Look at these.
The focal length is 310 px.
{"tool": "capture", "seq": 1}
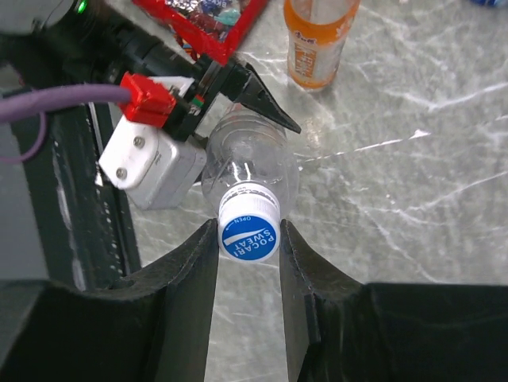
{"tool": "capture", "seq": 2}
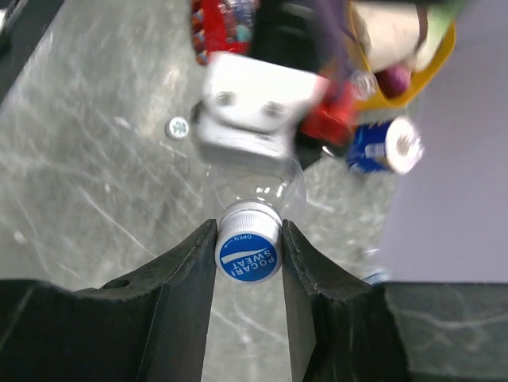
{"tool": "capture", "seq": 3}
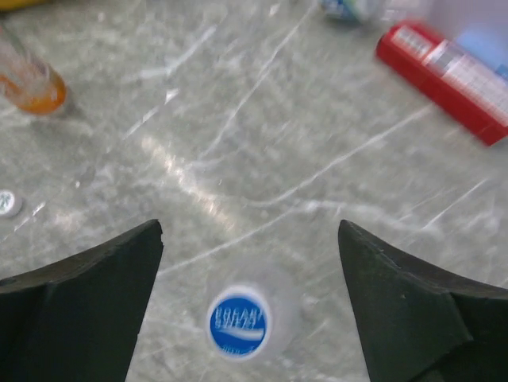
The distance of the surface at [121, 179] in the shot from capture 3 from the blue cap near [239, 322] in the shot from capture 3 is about 301 millimetres.
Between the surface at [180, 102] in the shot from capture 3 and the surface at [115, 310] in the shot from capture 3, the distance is 345 millimetres.
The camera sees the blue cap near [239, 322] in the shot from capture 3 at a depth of 132 millimetres.
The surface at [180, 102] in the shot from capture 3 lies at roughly 408 millimetres from the camera.
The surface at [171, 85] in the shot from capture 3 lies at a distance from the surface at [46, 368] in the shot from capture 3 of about 393 millimetres.
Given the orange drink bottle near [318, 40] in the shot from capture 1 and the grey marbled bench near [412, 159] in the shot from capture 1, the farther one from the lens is the grey marbled bench.
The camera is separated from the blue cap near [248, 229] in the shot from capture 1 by 132 millimetres.
